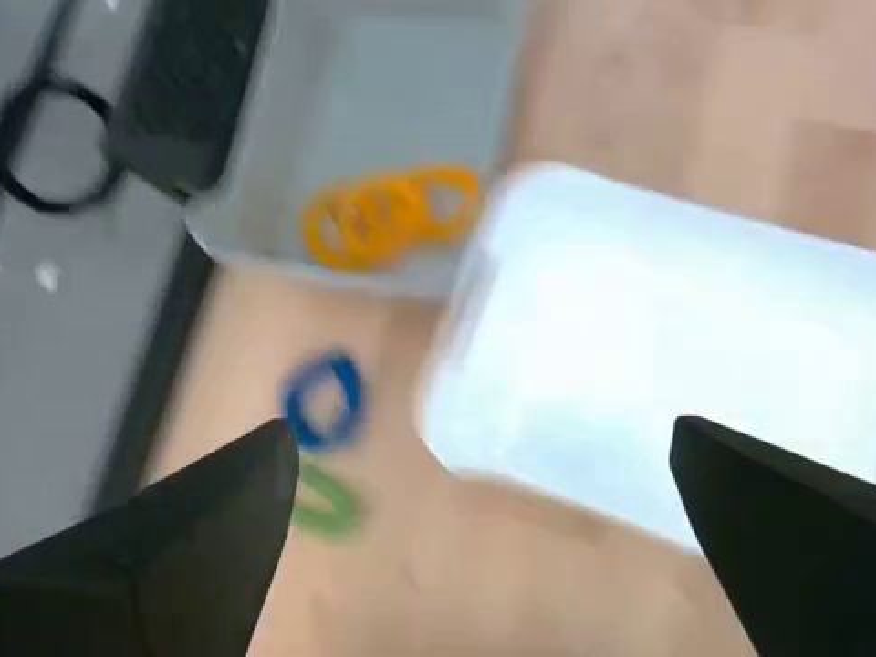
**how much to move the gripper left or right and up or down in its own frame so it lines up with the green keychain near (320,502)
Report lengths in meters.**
0.067 meters to the left; 0.137 meters down

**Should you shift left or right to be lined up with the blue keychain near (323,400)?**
Left

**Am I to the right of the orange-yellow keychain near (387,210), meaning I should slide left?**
Yes

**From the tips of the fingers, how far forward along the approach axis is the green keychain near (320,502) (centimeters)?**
17.0 centimeters

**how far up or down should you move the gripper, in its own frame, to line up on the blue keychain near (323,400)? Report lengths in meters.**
0.090 meters down

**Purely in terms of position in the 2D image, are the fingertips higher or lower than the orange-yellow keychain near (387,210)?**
Lower

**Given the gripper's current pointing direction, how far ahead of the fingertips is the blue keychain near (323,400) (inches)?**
7.8 inches

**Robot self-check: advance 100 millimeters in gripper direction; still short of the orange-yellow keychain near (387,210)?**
Yes

